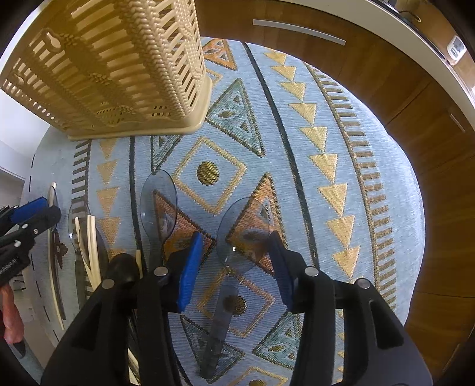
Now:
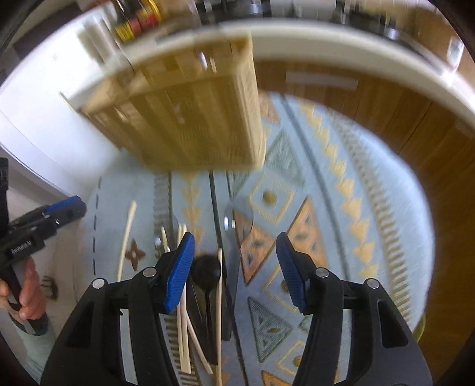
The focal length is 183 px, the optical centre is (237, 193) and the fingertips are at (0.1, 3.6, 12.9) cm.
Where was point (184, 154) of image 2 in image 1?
[91, 113]
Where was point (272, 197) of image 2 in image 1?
[212, 173]
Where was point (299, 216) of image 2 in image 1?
[254, 202]
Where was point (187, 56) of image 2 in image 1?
out of view
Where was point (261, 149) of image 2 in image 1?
[201, 103]
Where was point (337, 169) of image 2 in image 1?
[314, 137]
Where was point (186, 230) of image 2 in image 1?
[95, 220]
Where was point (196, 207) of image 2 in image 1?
[111, 189]
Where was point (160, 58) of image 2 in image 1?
out of view
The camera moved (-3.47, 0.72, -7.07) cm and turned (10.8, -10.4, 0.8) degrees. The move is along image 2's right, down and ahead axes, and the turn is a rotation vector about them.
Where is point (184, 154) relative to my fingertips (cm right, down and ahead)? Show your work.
In image 1: (91, 113)
Lens distortion: too large to triangulate
Depth by eye ~ 21.8 cm
Right of the camera ~ -6.5 cm
Down from the camera ~ -4.7 cm
From the fingertips = (right, down, depth) - fingertips = (-6.5, -4.7, 21.8) - (0.1, 3.6, 12.9) = (-6.6, -8.3, 8.9) cm
If I closed now, would that point be between the fingertips? no
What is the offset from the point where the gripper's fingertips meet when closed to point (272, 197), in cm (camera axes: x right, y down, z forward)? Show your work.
In image 1: (212, 173)
Lens distortion: small
Corrected for the turn = (212, 173) rotated by (-10.8, 10.4, -0.8) degrees = (245, 208)
Disparity in x = 245 - 272 = -27 px
Pixels from centre = 245 - 237 = 8 px
Depth = (focal length * move right - pixels from centre * move ahead) / disparity = (183 * (-3.47) - 8 * (-7.07)) / (-27) = (-635.01 - (-56.56)) / (-27) = -578.45 / (-27) = 21.4 cm
Right of the camera = (x - centre x) * depth / focal length = (272 - 237) * 21.4 / 183 = 4.1 cm
Down from the camera = (y - centre y) * depth / focal length = (197 - 193) * 21.4 / 183 = 0.5 cm
From the fingertips = (right, down, depth) - fingertips = (4.1, 0.5, 21.4) - (0.1, 3.6, 12.9) = (4.0, -3.1, 8.5) cm
If I closed now, would that point be between the fingertips? no
